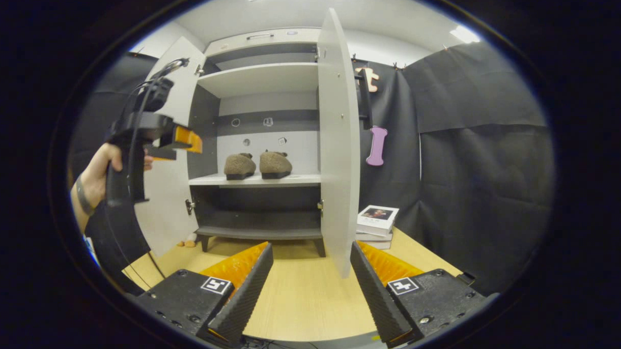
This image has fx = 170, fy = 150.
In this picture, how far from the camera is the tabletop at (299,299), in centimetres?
29.7
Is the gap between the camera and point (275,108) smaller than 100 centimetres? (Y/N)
Y
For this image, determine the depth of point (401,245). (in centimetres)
57.5
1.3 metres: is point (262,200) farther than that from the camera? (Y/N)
N
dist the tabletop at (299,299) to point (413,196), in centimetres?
115.0
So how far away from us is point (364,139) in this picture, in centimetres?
106.6
